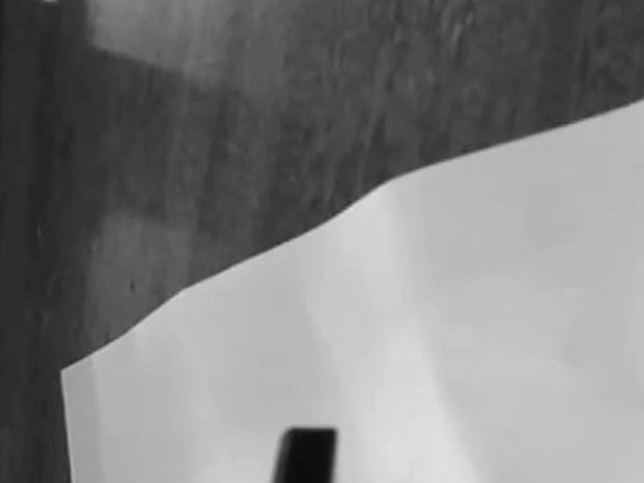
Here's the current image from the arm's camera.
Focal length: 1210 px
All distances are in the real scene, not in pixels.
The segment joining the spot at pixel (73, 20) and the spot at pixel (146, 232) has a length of 10.1 cm.
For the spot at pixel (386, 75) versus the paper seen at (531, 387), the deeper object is the spot at pixel (386, 75).
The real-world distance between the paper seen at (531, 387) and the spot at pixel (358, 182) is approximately 7.8 cm.
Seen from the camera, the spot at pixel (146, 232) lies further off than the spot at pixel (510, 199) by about 12.5 cm.
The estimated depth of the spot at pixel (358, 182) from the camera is 28.2 cm.
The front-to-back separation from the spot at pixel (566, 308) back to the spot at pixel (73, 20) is 20.5 cm.
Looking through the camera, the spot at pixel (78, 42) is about 41.7 cm away.
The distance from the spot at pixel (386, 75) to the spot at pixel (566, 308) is 8.3 cm.
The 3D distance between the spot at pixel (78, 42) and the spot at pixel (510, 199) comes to 22.3 cm.
